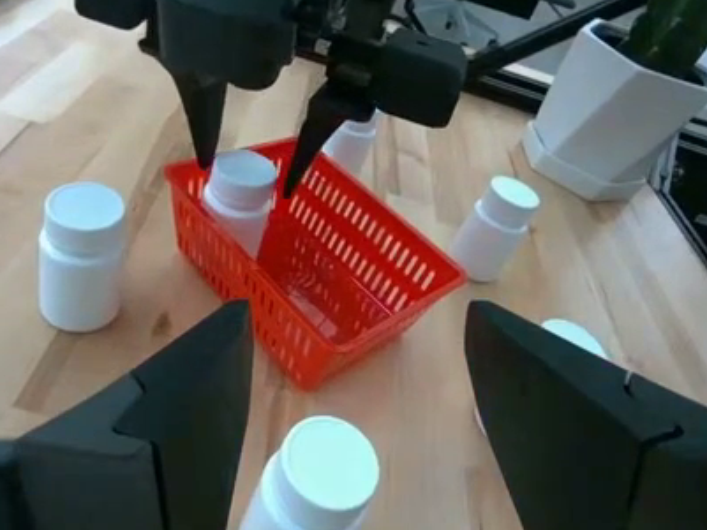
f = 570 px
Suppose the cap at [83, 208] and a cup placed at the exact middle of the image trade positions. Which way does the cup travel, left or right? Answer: left
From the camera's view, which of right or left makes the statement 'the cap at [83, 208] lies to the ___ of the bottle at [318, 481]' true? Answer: left
